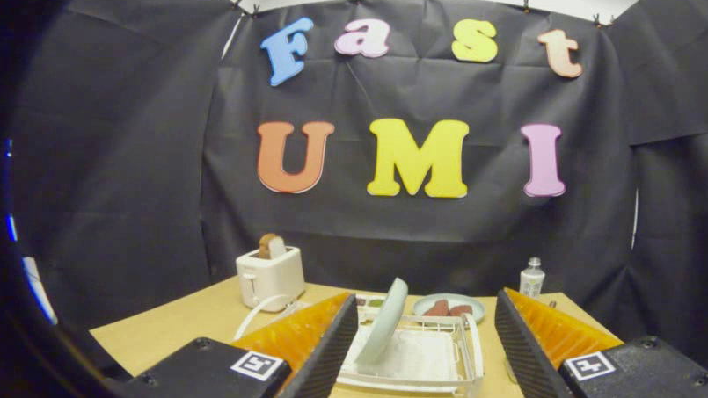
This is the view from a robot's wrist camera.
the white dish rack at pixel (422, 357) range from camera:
461 mm.
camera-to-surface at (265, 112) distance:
1083 mm.
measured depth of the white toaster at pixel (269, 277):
683 mm.
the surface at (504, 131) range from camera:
875 mm.
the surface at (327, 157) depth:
1024 mm.
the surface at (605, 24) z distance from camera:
680 mm.
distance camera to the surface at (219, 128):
1075 mm.
